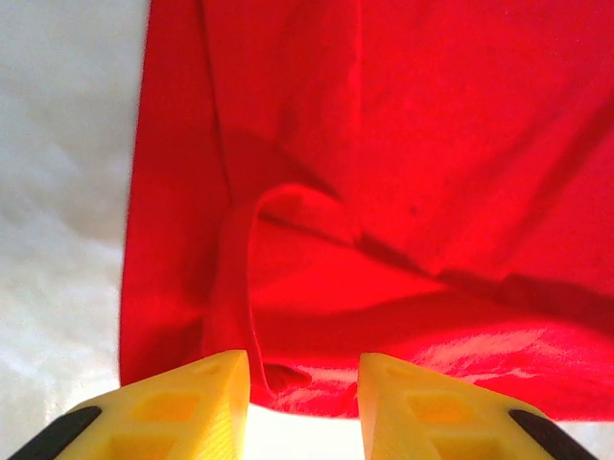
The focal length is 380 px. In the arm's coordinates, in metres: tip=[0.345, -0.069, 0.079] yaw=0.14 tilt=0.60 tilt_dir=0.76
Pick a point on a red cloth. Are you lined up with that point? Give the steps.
Red cloth: at (367, 176)
Spot straight below the gripper: (236, 311)
Error right in the picture ≈ 0.064 m
Error up in the picture ≈ 0.051 m
Picture right, in the arm's axes = (cos(yaw), sin(yaw)) = (cos(0.14), sin(0.14)) = (0.990, 0.140)
Picture up, in the arm's axes = (-sin(yaw), cos(yaw)) = (-0.140, 0.990)
Move = error right × picture right + error up × picture up = 0.064 × (0.990, 0.140) + 0.051 × (-0.140, 0.990) = (0.056, 0.059) m
New position = tip + move = (0.345, -0.069) + (0.056, 0.059) = (0.401, -0.010) m
Distance to move = √(0.056² + 0.059²) = 0.081 m
Lined up (within 0.02 m)? 0.081 ≥ 0.02, so no
